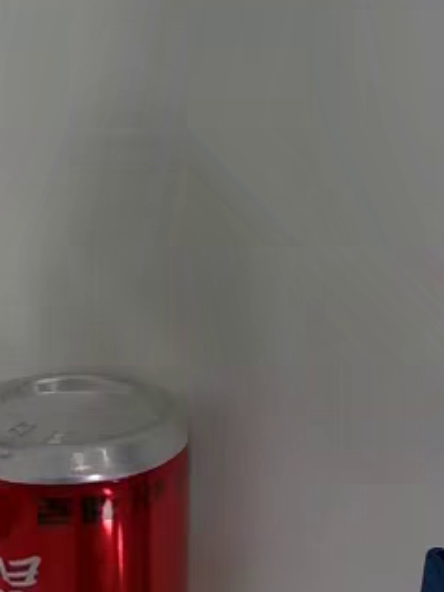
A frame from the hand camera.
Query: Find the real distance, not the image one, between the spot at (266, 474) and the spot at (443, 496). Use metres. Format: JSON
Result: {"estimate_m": 0.040}
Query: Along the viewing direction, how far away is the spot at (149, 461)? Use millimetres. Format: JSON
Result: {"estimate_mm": 141}
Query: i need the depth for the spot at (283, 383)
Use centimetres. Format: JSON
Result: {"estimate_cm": 16.9}
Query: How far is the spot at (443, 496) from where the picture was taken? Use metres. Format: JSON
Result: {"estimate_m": 0.165}
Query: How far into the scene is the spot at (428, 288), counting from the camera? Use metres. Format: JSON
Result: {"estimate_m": 0.157}
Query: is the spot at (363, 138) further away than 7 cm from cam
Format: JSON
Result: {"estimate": true}
